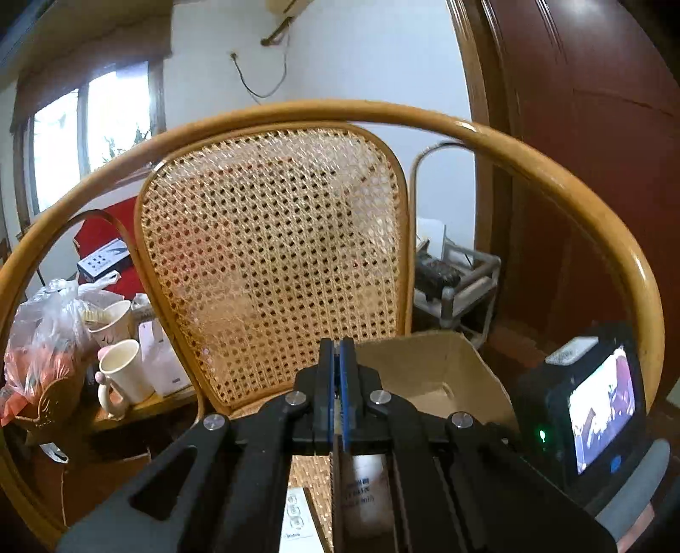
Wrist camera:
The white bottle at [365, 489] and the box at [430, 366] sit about 184 mm from each other.
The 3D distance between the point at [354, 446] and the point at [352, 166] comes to 336 mm.
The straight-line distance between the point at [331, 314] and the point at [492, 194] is 766 mm.
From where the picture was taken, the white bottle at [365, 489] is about 169 mm away.
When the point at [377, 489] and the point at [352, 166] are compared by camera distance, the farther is the point at [352, 166].
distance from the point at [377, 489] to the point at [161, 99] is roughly 2317 mm
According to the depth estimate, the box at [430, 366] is 311 mm from the camera.
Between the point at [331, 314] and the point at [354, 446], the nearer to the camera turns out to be the point at [354, 446].
